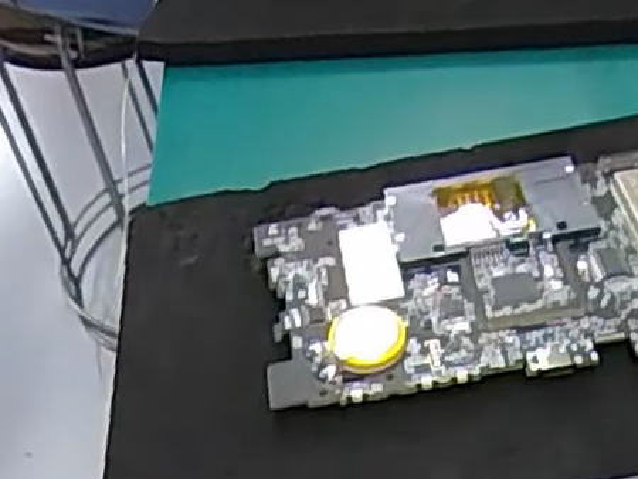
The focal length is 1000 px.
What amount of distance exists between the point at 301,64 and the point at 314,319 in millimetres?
144

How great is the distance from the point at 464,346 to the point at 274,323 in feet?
0.173

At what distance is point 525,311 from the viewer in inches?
9.92

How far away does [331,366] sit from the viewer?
249 mm

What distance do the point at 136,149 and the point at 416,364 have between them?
3.060 ft

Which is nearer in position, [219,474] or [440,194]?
[219,474]

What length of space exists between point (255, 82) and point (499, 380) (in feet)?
0.582

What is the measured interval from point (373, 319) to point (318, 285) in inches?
0.85

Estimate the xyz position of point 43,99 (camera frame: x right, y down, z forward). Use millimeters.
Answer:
(-312, -158, 1151)

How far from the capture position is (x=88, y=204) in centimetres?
130.3

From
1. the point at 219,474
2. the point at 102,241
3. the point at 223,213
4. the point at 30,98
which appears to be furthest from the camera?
the point at 102,241

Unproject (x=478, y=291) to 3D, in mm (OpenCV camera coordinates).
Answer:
(42, 14, 261)

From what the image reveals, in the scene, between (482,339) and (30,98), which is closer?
(482,339)

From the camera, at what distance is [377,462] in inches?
9.37

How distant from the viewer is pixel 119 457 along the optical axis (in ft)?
0.826

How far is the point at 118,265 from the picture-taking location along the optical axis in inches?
52.77

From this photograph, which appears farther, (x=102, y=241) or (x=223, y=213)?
(x=102, y=241)

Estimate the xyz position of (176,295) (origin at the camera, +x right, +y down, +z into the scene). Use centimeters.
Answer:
(-4.1, 1.6, 29.2)

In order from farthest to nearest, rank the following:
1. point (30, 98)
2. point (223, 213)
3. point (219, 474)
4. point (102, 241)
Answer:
point (102, 241), point (30, 98), point (223, 213), point (219, 474)

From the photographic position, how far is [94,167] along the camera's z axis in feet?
4.010

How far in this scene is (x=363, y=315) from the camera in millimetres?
259

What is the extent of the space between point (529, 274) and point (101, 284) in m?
1.166

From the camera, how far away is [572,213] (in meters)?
0.273
